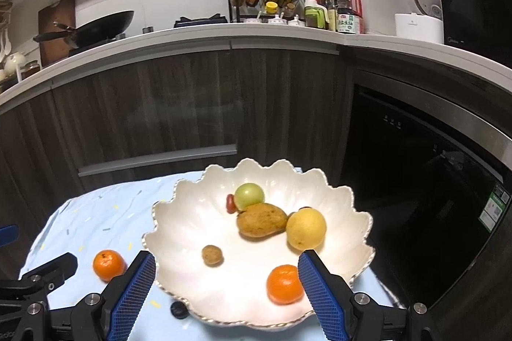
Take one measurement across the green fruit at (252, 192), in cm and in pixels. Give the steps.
True size ≈ 4.6 cm
Edges: (234, 200), (262, 189)
Apparent size = sqrt((262 - 234)^2 + (200 - 189)^2) = 30 px
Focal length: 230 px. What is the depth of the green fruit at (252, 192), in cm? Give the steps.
Distance from the camera = focal length * true size / apparent size = 230 * 4.6 / 30 = 35.3 cm
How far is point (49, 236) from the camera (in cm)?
33.5
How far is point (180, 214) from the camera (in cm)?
33.0
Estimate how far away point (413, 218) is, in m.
0.447
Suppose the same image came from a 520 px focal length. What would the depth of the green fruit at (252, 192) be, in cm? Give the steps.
Distance from the camera = focal length * true size / apparent size = 520 * 4.6 / 30 = 79.7 cm
